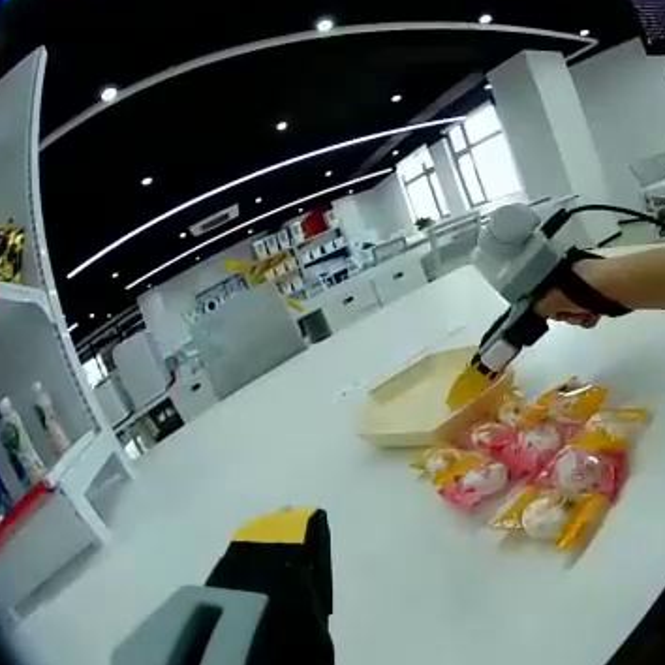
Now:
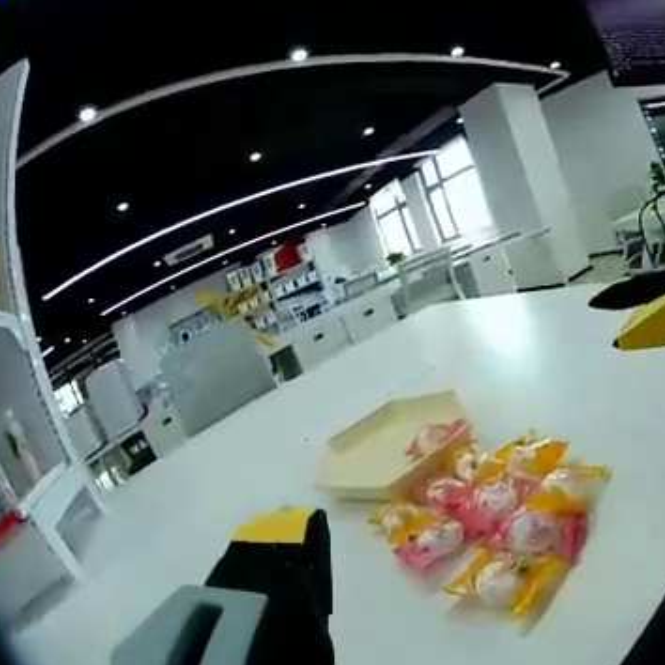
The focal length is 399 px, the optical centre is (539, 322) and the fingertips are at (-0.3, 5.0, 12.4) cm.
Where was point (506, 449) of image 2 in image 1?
[548, 395]
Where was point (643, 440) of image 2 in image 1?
out of view
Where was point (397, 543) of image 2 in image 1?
[441, 485]
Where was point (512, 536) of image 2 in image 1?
[558, 473]
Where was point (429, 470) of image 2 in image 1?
[471, 417]
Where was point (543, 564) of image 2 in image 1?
[588, 500]
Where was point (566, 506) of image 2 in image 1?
[609, 446]
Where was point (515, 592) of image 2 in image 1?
[561, 526]
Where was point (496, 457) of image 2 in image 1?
[538, 403]
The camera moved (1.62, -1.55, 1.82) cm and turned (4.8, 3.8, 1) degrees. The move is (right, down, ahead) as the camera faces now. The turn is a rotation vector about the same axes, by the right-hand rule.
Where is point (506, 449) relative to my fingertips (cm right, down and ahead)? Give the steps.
Match in image 1: (548, 395)
Lens distortion: too large to triangulate
Depth ≈ 36.6 cm
Right of the camera ≈ -3.2 cm
Down from the camera ≈ 12.2 cm
Offset = (right, down, depth) − fingertips = (-3.2, 12.2, 36.6) − (-0.3, 5.0, 12.4) = (-2.9, 7.2, 24.2) cm
Would closing now pinch that exact spot? no
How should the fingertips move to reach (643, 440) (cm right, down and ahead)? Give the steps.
Match in image 1: out of view, so can't triangulate
Depth ≈ 34.0 cm
Right of the camera ≈ 9.4 cm
Down from the camera ≈ 10.6 cm
Offset = (right, down, depth) − fingertips = (9.4, 10.6, 34.0) − (-0.3, 5.0, 12.4) = (9.7, 5.6, 21.6) cm
Would closing now pinch that exact spot? no
